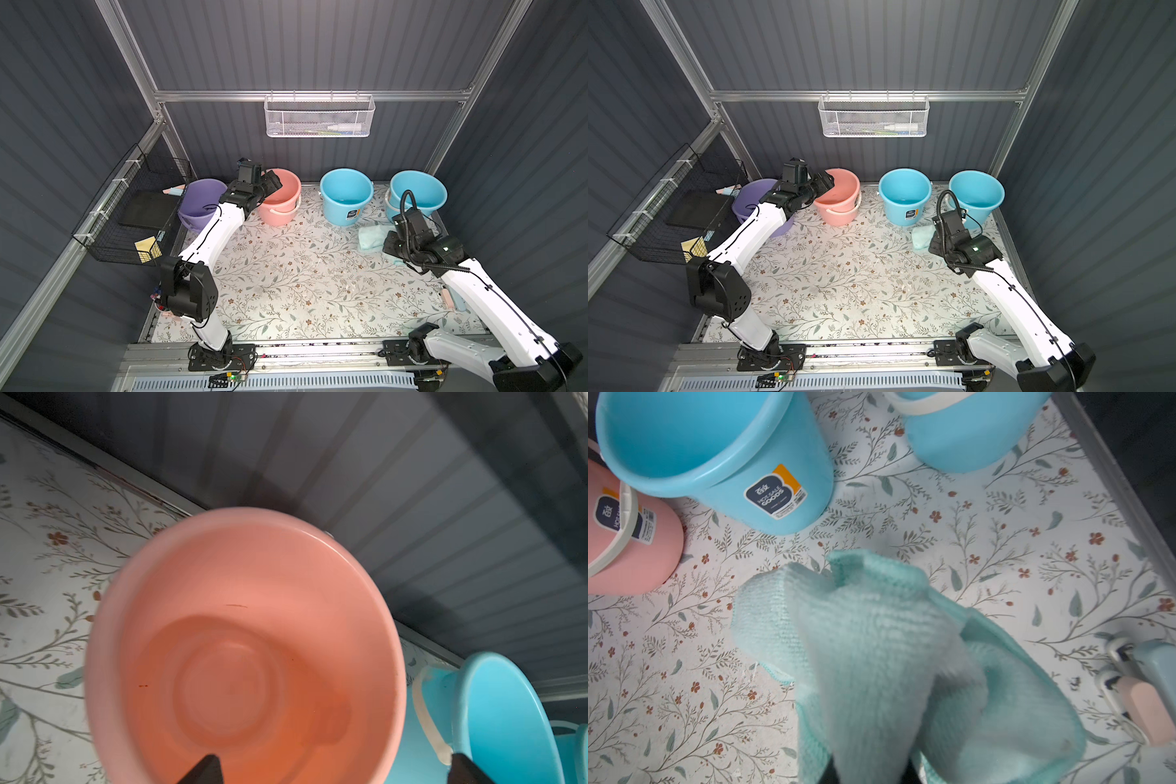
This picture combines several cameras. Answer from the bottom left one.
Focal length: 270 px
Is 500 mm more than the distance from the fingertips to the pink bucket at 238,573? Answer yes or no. yes
